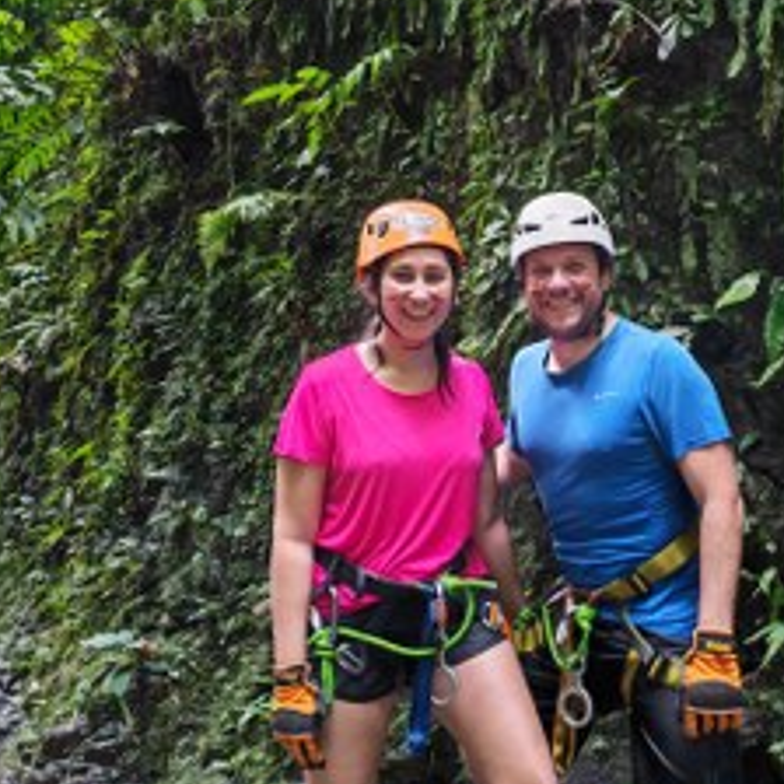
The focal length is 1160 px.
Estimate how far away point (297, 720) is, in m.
2.18
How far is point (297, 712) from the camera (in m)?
2.18
